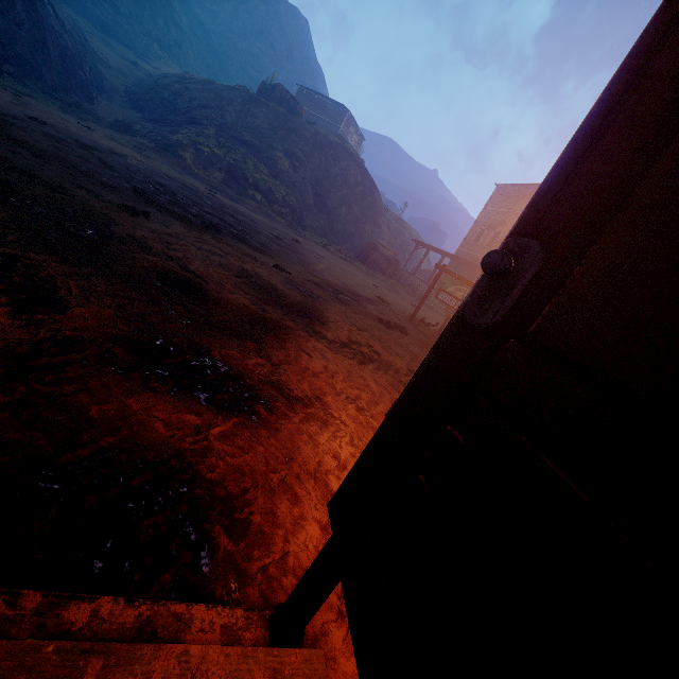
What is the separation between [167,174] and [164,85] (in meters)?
22.7

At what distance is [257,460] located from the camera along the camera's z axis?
109 inches

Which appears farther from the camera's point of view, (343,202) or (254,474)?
(343,202)

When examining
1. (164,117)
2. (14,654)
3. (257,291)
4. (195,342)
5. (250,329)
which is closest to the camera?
(14,654)

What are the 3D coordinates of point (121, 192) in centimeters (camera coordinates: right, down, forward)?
(-531, -358, 827)

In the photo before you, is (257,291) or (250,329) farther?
(257,291)

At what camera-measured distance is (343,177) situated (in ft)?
103

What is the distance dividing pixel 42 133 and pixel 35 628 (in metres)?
13.2

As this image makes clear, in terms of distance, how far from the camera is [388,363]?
6.62m

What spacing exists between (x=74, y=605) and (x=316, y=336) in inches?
193

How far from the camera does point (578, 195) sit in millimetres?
871

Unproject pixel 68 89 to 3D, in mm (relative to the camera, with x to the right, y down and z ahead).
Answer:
(-16493, -15202, 20656)

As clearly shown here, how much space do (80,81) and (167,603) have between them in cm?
3142

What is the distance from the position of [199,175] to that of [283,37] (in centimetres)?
7225

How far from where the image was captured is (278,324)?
18.7ft

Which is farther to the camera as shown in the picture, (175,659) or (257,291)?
(257,291)

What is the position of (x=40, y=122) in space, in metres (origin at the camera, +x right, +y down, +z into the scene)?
(-9.59, -6.96, 10.90)

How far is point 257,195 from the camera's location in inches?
861

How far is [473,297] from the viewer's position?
104cm

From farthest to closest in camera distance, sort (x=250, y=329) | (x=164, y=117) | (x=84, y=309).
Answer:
(x=164, y=117)
(x=250, y=329)
(x=84, y=309)

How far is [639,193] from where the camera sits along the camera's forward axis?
73 cm

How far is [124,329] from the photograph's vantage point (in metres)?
3.45

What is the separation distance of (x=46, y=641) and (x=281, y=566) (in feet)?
3.98
